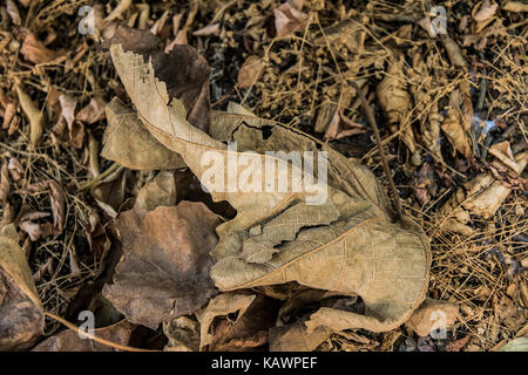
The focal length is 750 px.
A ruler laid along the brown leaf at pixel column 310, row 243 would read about 17.6 cm.
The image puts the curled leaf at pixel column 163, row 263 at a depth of 34.9 cm.
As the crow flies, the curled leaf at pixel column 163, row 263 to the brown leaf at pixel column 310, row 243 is 7.3 cm.
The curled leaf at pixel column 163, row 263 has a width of 5.2 cm.
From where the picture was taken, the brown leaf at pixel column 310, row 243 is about 32.4 cm away.
